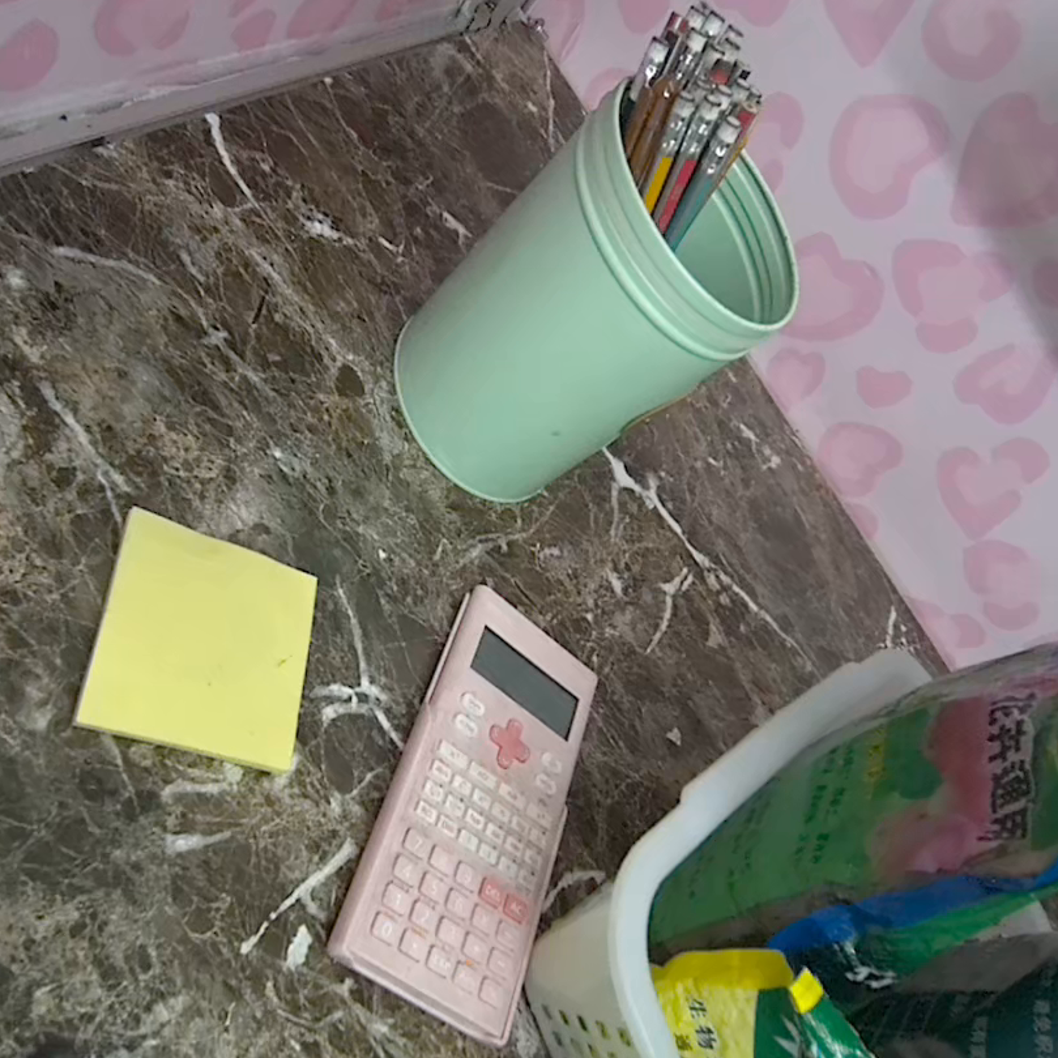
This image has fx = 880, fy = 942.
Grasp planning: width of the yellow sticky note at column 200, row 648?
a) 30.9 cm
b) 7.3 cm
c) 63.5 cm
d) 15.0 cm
b
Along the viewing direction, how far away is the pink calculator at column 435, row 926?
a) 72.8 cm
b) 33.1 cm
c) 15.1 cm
b
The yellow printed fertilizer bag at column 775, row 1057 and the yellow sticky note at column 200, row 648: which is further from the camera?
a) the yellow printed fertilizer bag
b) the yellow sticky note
b
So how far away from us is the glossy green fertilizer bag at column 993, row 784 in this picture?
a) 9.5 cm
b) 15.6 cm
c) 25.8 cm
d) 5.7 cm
c
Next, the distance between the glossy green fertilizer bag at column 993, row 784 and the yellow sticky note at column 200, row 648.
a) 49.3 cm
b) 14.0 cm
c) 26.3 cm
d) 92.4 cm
c
